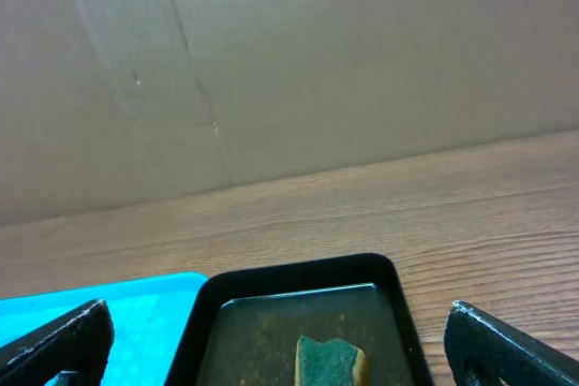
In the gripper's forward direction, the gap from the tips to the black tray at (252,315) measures 19 cm.
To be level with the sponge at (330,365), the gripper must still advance 10 cm.
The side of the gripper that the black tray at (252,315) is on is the left.
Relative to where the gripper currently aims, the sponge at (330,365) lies 4 cm right and 15 cm down.
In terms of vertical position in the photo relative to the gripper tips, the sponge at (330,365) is further down.
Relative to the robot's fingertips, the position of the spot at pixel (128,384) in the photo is lower.
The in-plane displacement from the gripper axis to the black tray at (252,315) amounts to 3 cm left and 18 cm down.
